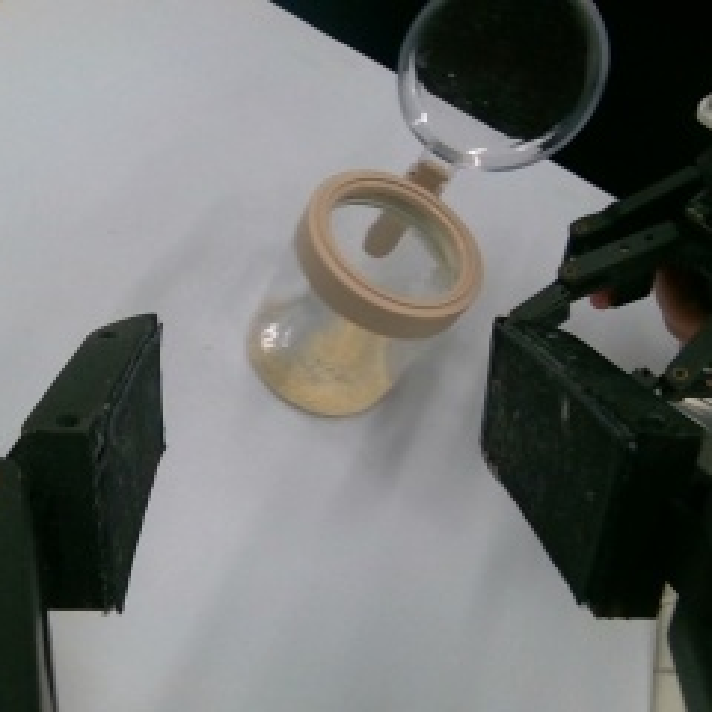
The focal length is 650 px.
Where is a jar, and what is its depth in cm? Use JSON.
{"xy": [351, 304], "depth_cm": 25.2}
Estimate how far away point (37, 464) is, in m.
0.07
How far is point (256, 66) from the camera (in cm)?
45.9
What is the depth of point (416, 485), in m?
0.32
